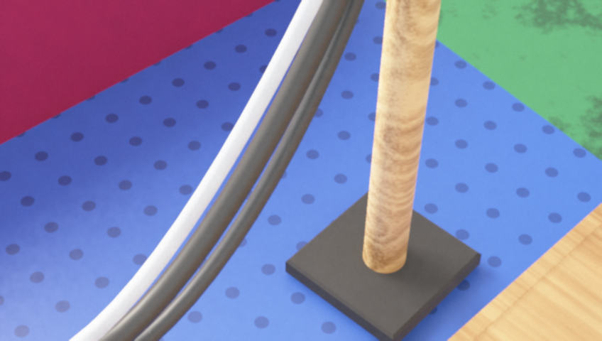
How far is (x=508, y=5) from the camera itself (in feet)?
7.42

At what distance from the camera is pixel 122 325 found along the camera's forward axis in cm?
62.2

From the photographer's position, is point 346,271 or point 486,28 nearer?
point 346,271

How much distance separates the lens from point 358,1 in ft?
2.06

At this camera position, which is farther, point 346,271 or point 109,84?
point 109,84

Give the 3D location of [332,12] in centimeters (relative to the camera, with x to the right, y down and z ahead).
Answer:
(1.6, -7.9, 61.2)

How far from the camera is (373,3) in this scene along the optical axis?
1055mm

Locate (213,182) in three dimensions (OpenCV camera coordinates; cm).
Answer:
(-4.4, 0.6, 61.1)

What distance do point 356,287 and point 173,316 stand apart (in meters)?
0.21

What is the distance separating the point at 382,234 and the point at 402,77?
0.14 metres

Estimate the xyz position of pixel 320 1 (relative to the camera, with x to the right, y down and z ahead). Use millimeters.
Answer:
(9, -82, 596)

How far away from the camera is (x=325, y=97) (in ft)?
3.20

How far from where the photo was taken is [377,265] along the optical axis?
0.83 meters

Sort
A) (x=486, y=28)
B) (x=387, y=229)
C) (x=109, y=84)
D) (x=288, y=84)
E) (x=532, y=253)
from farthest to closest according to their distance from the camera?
(x=486, y=28), (x=109, y=84), (x=532, y=253), (x=387, y=229), (x=288, y=84)

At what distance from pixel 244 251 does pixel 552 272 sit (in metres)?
0.32

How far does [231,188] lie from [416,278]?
24.2 centimetres

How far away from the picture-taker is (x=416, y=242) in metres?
0.86

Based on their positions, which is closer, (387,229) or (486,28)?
(387,229)

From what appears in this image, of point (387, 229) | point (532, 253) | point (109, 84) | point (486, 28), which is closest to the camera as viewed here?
point (387, 229)

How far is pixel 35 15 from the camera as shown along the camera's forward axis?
88.0 cm

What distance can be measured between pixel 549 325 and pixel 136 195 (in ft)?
1.34

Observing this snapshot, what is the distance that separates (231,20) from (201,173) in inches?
6.77

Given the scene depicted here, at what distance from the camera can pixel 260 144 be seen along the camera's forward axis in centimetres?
63.0
